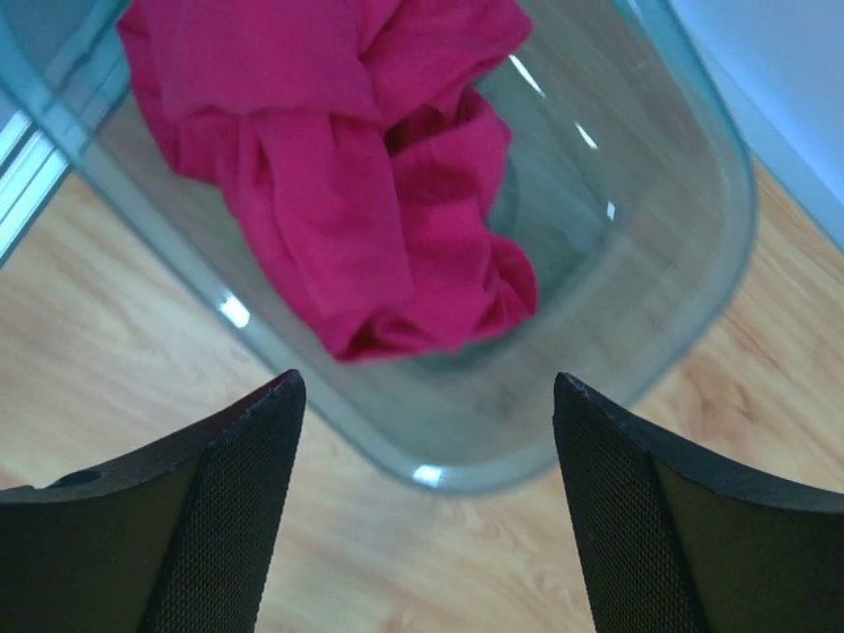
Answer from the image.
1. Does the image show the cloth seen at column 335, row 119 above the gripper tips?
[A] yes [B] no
A
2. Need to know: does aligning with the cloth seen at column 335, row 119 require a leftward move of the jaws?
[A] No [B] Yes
B
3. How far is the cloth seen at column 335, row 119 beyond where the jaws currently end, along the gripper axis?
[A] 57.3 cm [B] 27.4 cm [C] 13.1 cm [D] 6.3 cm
C
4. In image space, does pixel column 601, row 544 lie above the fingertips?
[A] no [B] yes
A
